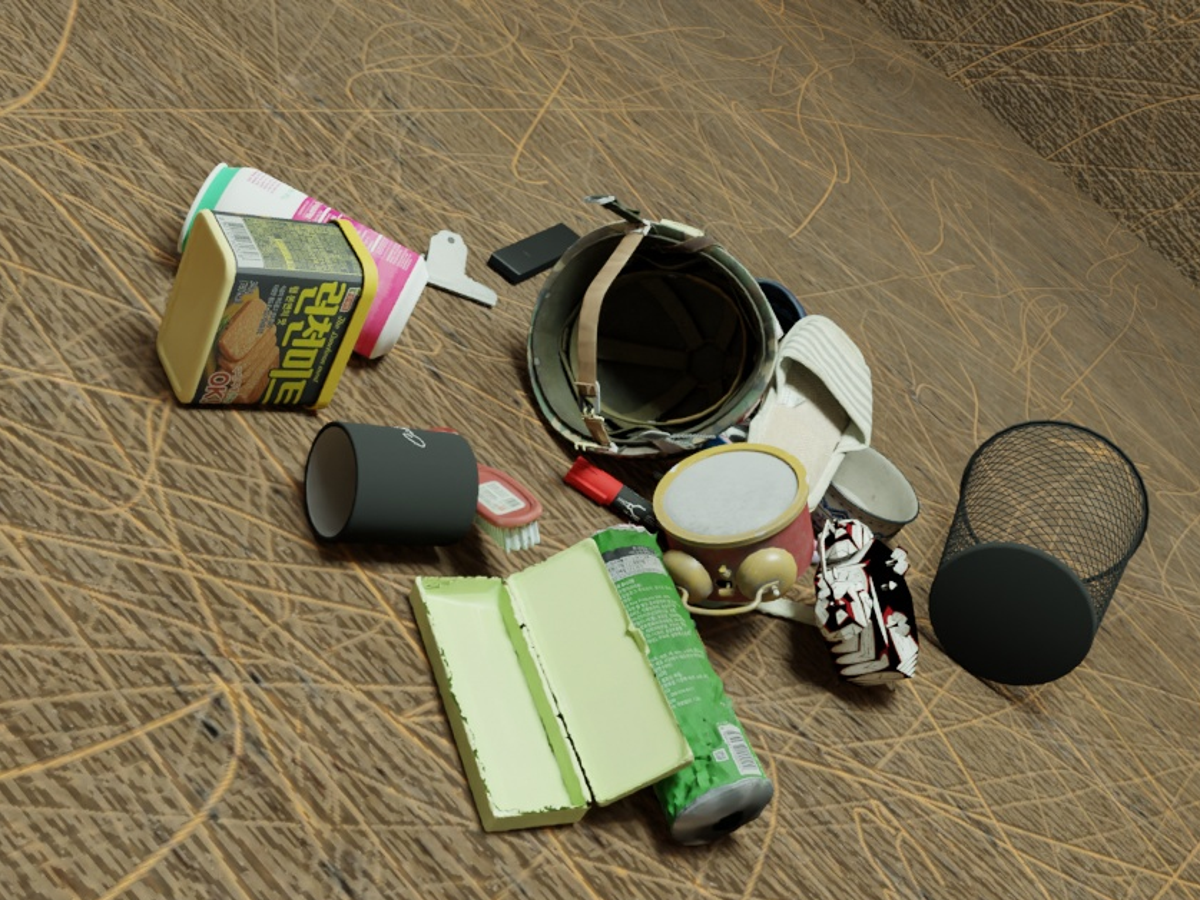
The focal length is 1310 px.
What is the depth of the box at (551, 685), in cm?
83.4
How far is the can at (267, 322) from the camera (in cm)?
88.5
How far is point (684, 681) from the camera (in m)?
0.845
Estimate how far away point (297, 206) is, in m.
0.946
